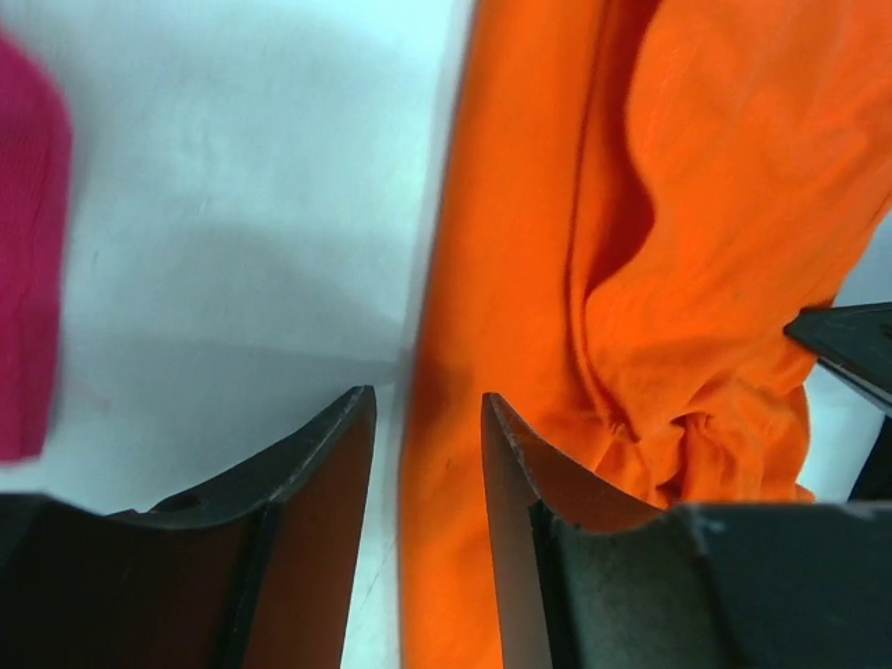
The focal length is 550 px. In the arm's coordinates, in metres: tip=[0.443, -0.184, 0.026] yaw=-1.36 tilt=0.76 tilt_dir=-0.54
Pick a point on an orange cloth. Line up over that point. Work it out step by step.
Orange cloth: pixel (671, 177)
Going straight down, the gripper lands at: (405, 388)
Gap right in the picture ≈ 0.095 m
Gap up in the picture ≈ 0.055 m
Picture right, in the arm's axes = (cos(yaw), sin(yaw)) = (cos(-1.36), sin(-1.36)) = (0.209, -0.978)
Picture up, in the arm's axes = (-sin(yaw), cos(yaw)) = (0.978, 0.209)
Move = gap right * picture right + gap up * picture up = 0.095 * (0.209, -0.978) + 0.055 * (0.978, 0.209) = (0.074, -0.081) m
New position = tip + move = (0.443, -0.184) + (0.074, -0.081) = (0.517, -0.265) m
Distance to move = sqrt(0.074^2 + (-0.081)^2) = 0.110 m
Lined up to begin with (within 0.02 m)? 0.110 >= 0.02, so no
